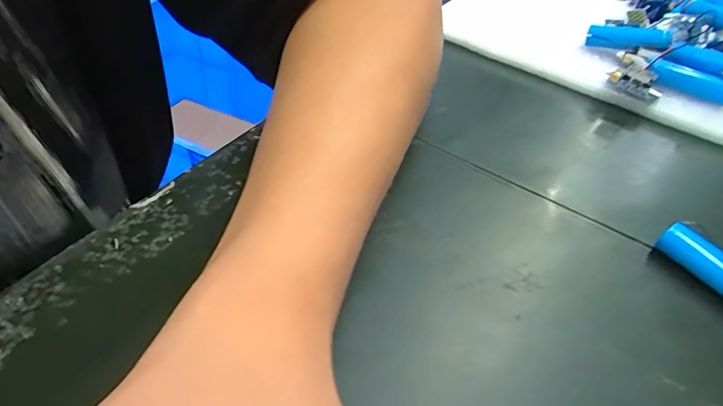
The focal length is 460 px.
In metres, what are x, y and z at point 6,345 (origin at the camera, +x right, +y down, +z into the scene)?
(-0.117, 0.047, 0.152)

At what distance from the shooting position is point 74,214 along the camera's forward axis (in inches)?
8.93

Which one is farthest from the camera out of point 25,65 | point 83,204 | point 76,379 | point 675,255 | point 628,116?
point 628,116

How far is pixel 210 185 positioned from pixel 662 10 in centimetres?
34.3

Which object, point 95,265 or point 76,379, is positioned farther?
point 95,265

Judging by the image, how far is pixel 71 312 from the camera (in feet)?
0.53

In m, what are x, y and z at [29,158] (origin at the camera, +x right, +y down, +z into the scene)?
(-0.144, -0.019, 0.201)

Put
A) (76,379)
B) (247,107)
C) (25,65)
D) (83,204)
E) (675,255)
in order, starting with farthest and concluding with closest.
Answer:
(247,107) → (83,204) → (675,255) → (25,65) → (76,379)

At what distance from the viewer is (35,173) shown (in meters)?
0.21

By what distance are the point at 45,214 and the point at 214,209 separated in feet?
0.29

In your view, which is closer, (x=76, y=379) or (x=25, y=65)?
(x=76, y=379)

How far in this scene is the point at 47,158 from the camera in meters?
0.20

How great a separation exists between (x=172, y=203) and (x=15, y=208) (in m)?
0.08

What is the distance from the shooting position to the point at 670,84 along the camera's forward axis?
0.28m

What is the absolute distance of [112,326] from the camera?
6.34 inches

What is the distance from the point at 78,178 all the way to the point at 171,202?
0.05 meters

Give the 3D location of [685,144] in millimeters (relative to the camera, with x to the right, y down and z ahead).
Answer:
(194, -35, 278)

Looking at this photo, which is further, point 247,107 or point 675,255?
point 247,107

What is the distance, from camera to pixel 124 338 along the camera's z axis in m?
0.16

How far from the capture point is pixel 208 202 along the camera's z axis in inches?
8.05

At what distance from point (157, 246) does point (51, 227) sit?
0.08 m

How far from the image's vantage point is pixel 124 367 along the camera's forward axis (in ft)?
0.50

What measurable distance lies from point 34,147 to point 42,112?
0.02m
